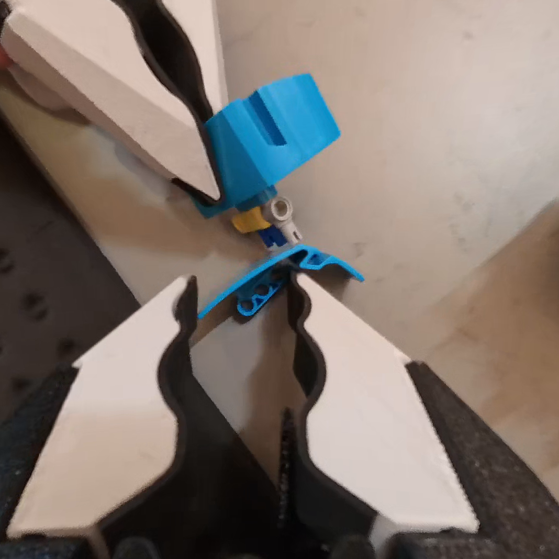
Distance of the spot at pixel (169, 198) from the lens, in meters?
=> 0.166 meters
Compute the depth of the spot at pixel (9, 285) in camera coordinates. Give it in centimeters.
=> 14.9 centimeters
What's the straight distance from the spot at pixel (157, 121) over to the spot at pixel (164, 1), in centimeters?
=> 2.8 centimeters
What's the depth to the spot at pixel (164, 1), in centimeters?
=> 11.1 centimeters
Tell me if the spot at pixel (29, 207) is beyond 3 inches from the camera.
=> yes
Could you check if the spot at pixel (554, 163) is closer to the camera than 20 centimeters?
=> yes
